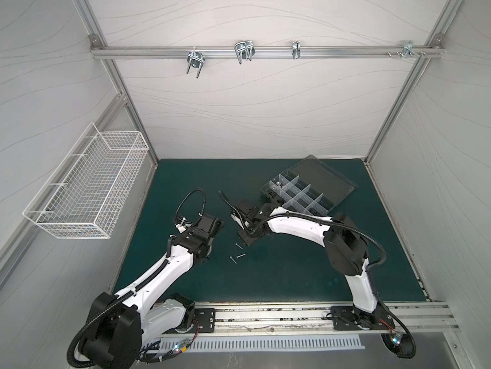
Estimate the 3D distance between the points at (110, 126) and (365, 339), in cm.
115.3
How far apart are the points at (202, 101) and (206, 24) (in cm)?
30.0
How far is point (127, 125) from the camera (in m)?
1.014
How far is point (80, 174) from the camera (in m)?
0.691
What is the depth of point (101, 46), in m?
0.797
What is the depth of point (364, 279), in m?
0.568
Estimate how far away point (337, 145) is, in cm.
122.8
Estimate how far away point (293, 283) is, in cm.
83.5
